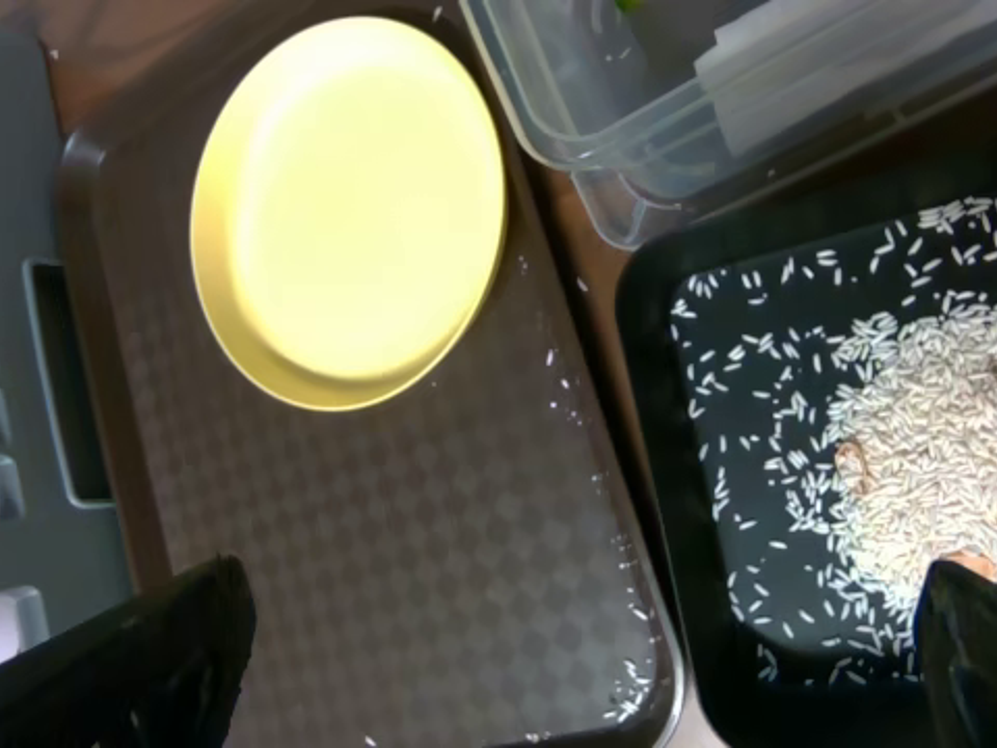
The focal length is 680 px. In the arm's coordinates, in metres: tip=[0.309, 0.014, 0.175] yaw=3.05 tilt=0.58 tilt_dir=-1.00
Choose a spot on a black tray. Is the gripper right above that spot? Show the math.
Black tray: at (763, 713)
Spot straight below the gripper: (753, 471)
Error right in the picture ≈ 0.004 m
Error up in the picture ≈ -0.090 m
Picture right, in the arm's axes = (cos(yaw), sin(yaw)) = (cos(3.05), sin(3.05)) = (-0.996, 0.091)
Picture up, in the arm's axes = (-sin(yaw), cos(yaw)) = (-0.091, -0.996)
Move = error right * picture right + error up * picture up = 0.004 * (-0.996, 0.091) + (-0.090) * (-0.091, -0.996) = (0.004, 0.090) m
New position = tip + move = (0.309, 0.014) + (0.004, 0.090) = (0.313, 0.104) m
Length of the move = sqrt(0.004^2 + 0.090^2) = 0.090 m
Lined up (within 0.02 m)? 0.090 >= 0.02, so no
